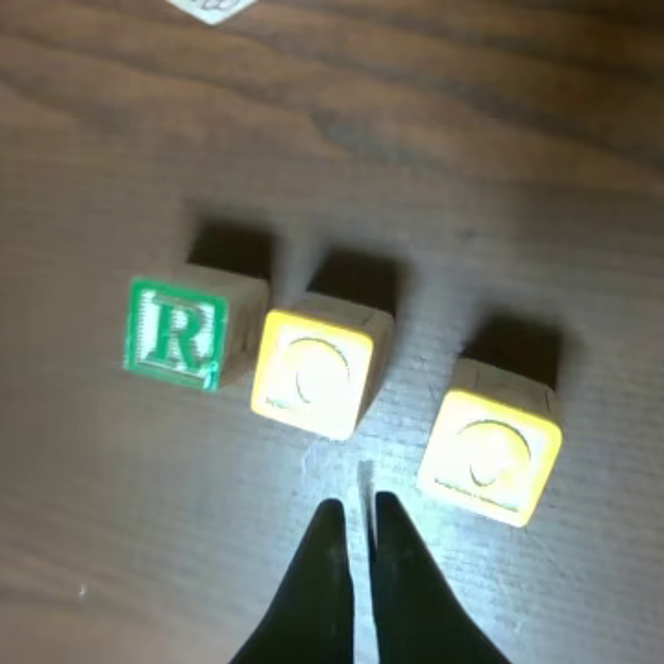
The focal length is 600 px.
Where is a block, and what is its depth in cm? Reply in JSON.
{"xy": [492, 446], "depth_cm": 14.8}
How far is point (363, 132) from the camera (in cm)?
17.1
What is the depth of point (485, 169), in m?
0.164
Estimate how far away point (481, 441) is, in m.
0.149
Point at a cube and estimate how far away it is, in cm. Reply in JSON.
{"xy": [196, 311], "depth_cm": 16.2}
